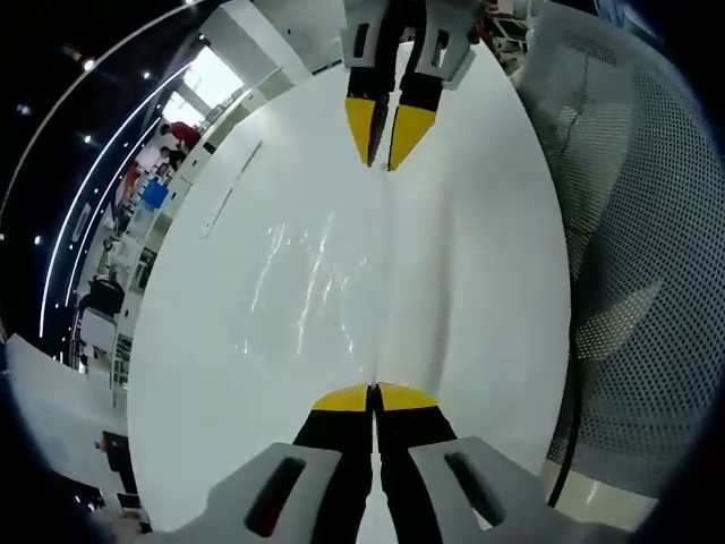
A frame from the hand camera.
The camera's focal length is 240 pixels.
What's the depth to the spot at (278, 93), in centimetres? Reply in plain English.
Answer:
From the lens, the spot at (278, 93) is about 271.1 centimetres away.
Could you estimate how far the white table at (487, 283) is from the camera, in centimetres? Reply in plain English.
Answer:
The camera is separated from the white table at (487, 283) by 16.2 centimetres.
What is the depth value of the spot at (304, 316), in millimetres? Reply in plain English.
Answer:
The camera is separated from the spot at (304, 316) by 225 millimetres.
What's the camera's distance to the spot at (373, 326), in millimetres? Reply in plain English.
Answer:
Relative to the camera, the spot at (373, 326) sits at a depth of 190 millimetres.
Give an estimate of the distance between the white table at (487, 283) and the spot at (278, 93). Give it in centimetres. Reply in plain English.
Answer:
In the real scene, the white table at (487, 283) and the spot at (278, 93) are separated by 401.7 centimetres, point to point.
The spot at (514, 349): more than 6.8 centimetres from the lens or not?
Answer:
yes
